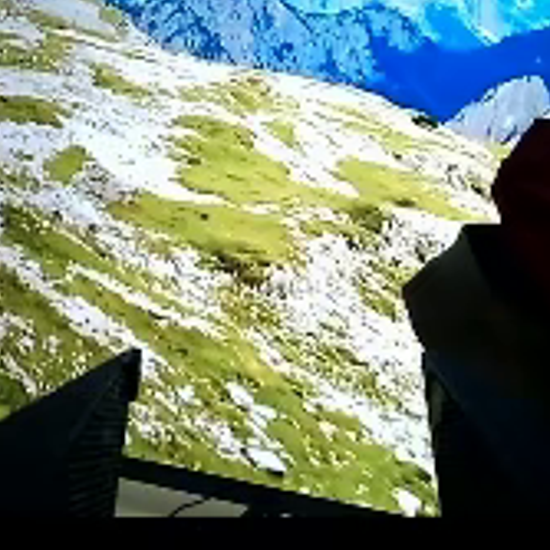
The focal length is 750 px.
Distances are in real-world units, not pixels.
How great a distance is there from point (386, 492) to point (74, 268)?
0.28 meters

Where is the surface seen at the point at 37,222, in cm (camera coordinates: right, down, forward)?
(-18.2, -4.1, 57.7)

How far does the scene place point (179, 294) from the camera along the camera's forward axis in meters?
0.56

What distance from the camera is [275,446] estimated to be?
1.741ft

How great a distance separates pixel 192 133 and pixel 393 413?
0.26m

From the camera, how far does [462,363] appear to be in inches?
18.46

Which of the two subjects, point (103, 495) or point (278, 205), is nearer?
point (103, 495)

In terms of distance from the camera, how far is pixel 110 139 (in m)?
0.58

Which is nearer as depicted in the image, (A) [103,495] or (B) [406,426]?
(A) [103,495]

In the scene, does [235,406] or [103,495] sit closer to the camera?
[103,495]

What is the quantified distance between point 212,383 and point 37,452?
0.43 metres

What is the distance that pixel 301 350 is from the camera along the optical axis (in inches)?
21.10

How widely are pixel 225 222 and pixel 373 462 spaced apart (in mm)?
202

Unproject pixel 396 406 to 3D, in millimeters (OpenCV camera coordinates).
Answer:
(84, 91, 520)

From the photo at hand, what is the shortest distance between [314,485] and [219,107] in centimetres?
29.0

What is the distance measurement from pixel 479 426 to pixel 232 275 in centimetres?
42.8

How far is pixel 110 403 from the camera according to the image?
14.5 centimetres

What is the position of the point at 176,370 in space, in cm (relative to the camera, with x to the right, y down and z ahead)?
(-7.2, 7.0, 54.8)

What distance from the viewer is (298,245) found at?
547 mm

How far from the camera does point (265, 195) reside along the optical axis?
1.836ft

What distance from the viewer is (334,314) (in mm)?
535
